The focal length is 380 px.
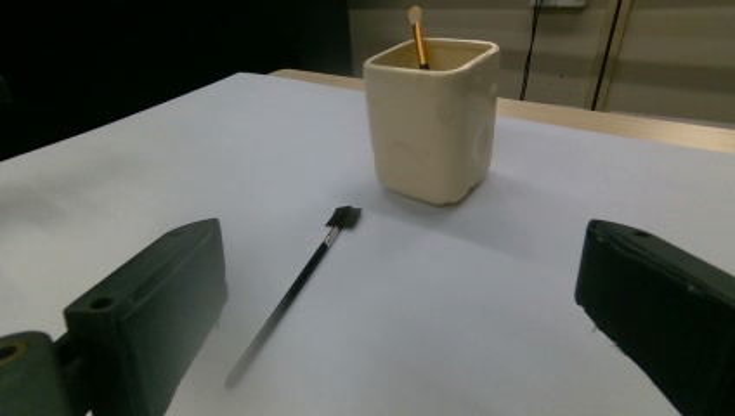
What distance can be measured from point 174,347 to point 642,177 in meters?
0.36

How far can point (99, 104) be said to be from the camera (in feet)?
2.78

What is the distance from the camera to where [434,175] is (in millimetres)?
282

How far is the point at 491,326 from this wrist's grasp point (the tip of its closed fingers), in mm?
132

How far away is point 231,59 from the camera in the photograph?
1082 millimetres

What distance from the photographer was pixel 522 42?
1.38 meters

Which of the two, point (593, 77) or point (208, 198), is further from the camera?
point (593, 77)

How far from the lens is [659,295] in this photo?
6.8cm

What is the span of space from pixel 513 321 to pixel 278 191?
232 millimetres

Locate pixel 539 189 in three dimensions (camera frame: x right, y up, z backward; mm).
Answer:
(144, 14, -311)

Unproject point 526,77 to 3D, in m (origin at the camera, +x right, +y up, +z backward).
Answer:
(0.614, 0.500, -1.444)

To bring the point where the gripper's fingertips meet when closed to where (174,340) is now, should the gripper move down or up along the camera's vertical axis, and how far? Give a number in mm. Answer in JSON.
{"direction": "down", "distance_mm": 18}

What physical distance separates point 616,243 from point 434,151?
198mm

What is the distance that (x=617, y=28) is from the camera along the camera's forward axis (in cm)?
121.9

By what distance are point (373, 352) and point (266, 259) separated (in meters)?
0.12

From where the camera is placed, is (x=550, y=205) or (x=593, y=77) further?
(x=593, y=77)

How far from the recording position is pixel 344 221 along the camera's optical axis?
0.30 metres

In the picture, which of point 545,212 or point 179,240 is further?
point 545,212

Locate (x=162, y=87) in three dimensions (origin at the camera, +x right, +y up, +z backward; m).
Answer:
(-0.516, 0.302, -0.946)

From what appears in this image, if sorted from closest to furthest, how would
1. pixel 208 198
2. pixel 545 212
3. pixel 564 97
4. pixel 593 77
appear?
pixel 545 212 < pixel 208 198 < pixel 593 77 < pixel 564 97

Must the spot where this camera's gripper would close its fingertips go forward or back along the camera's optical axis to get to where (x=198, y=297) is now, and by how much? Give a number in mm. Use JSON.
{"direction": "back", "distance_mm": 34}

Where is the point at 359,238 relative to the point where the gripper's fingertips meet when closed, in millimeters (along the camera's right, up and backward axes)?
(-14, -17, -175)

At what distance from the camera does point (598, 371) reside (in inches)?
7.27

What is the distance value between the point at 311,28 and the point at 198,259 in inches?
53.46

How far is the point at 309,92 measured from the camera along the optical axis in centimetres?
56.9

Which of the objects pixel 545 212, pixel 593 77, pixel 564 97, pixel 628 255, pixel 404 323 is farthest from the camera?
pixel 564 97

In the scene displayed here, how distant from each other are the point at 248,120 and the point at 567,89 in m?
1.31
